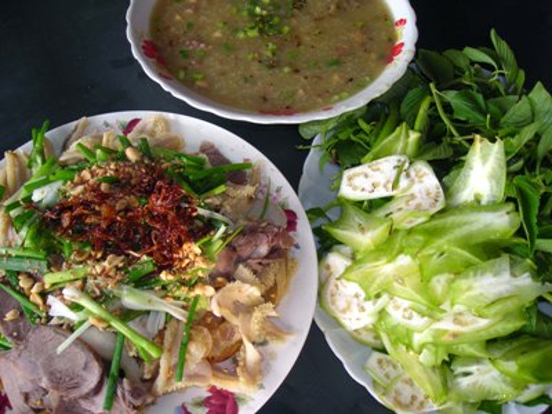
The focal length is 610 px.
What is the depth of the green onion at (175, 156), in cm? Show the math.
Opposite edges: (151, 151), (206, 164)
Real size ≈ 4.2 cm
Apparent size = √((206 - 151)² + (164 - 151)²) = 57 px
Depth = focal length × real size / apparent size = 610 × 4.2 / 57 = 44.9 cm
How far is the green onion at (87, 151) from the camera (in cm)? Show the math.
Opposite edges: (78, 142), (96, 162)
Real size ≈ 1.9 cm
Apparent size = √((96 - 78)² + (162 - 142)²) = 27 px
Depth = focal length × real size / apparent size = 610 × 1.9 / 27 = 42.9 cm
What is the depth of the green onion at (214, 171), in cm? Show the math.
Opposite edges: (188, 174), (251, 166)
Real size ≈ 4.8 cm
Apparent size = √((251 - 188)² + (174 - 166)²) = 64 px
Depth = focal length × real size / apparent size = 610 × 4.8 / 64 = 45.8 cm
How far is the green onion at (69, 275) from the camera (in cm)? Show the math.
Opposite edges: (43, 281), (89, 269)
Real size ≈ 3.1 cm
Apparent size = √((89 - 43)² + (281 - 269)²) = 48 px
Depth = focal length × real size / apparent size = 610 × 3.1 / 48 = 39.4 cm
